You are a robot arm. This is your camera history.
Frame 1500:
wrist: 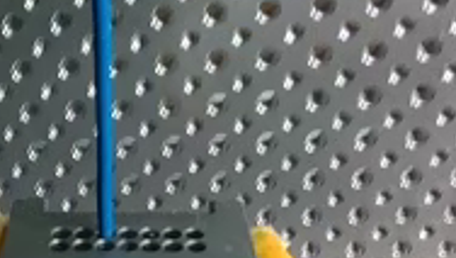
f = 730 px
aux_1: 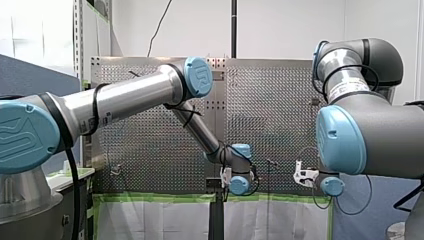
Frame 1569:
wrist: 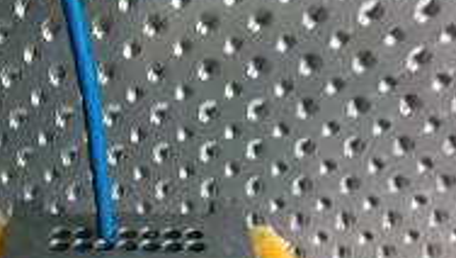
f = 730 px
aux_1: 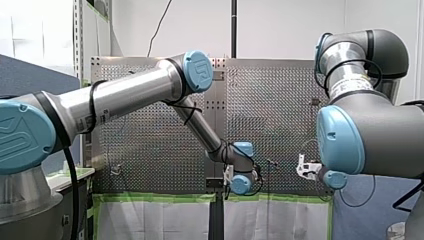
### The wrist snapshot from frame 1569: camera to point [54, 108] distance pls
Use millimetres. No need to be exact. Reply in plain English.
298 millimeters, roughly.

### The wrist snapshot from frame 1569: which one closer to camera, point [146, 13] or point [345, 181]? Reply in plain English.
It's point [146, 13].

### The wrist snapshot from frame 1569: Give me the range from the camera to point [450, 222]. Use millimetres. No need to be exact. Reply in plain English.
345 millimeters, roughly.

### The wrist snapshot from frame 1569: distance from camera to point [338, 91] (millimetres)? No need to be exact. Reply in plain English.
I'd estimate 304 millimeters.

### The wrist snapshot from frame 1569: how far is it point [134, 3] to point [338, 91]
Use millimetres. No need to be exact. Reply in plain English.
About 90 millimeters apart.

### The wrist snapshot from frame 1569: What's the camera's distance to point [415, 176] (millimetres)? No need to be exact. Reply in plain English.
The depth is 329 millimeters.

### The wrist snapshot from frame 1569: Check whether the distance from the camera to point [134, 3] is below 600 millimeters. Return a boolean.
true

